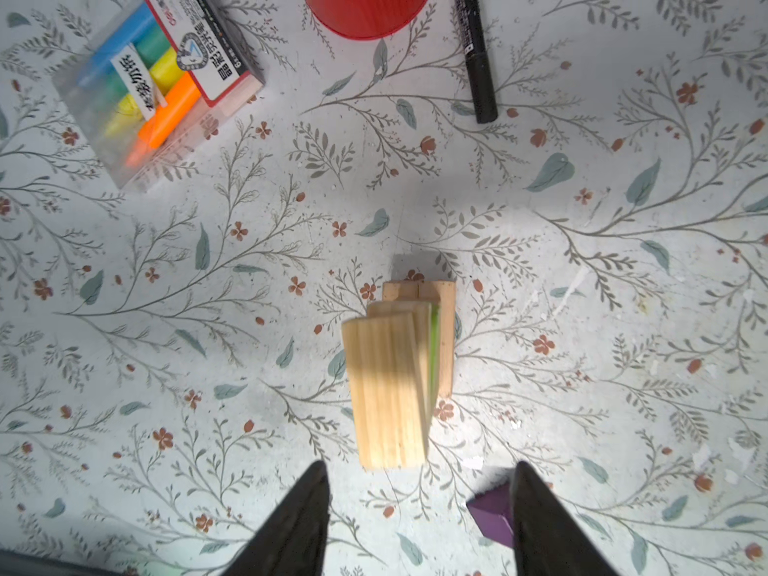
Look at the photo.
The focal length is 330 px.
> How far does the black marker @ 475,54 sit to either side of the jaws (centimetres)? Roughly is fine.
Probably 4 cm to the right.
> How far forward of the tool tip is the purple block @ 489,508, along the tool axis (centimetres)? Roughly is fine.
Estimated 9 cm.
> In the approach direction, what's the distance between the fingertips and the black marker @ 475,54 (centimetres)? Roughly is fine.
20 cm from the fingertips.
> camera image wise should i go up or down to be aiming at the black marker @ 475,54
Looks like up.
